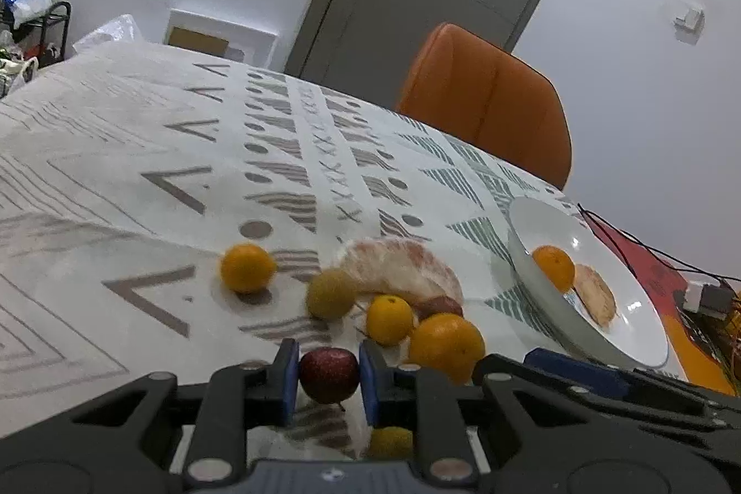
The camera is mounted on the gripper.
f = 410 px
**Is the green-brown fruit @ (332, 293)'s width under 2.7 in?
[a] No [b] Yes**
b

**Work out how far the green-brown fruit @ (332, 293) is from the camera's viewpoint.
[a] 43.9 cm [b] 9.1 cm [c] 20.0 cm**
c

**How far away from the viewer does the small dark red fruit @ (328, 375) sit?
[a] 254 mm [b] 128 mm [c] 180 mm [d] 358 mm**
b

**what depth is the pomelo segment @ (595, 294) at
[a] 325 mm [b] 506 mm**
a

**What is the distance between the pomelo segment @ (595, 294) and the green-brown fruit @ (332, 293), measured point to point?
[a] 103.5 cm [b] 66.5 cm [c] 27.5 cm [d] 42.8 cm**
c

